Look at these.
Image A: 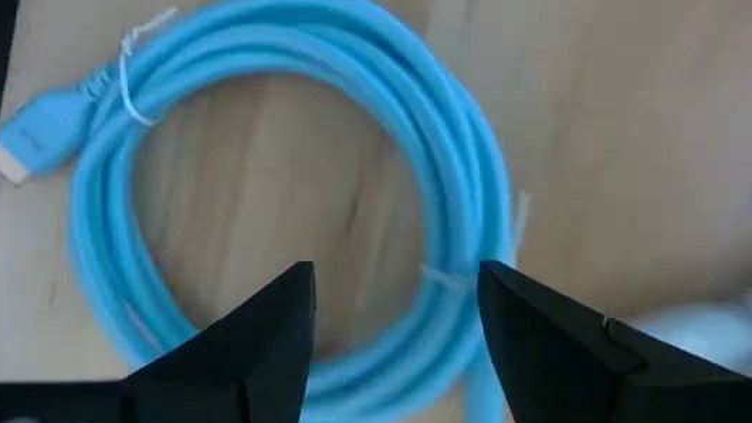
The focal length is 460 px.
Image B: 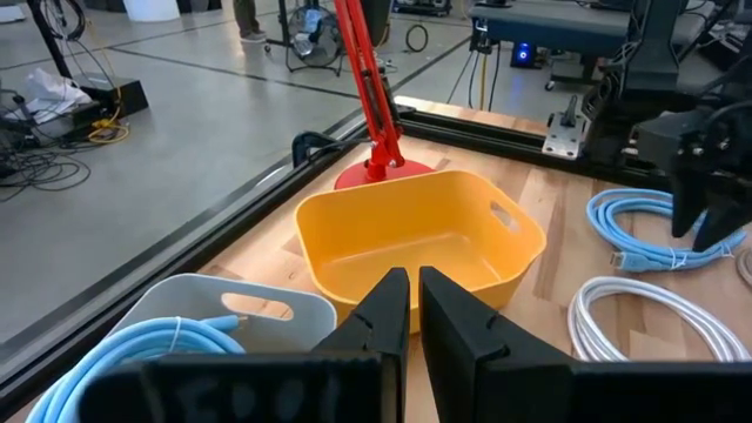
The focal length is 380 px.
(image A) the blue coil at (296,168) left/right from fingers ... left: 3.2 cm
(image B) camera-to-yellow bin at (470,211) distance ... 43.2 cm
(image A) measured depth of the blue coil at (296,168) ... 14.6 cm
